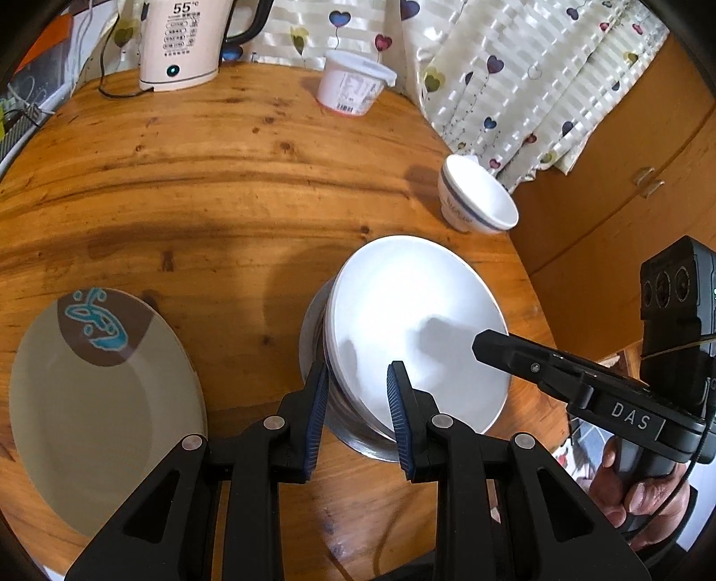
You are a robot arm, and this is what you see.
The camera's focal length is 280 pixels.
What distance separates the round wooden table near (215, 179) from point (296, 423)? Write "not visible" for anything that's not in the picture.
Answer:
Around 232 millimetres
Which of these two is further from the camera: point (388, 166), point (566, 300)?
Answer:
Point (566, 300)
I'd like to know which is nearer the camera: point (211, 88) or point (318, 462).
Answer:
Point (318, 462)
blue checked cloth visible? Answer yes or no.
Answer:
No
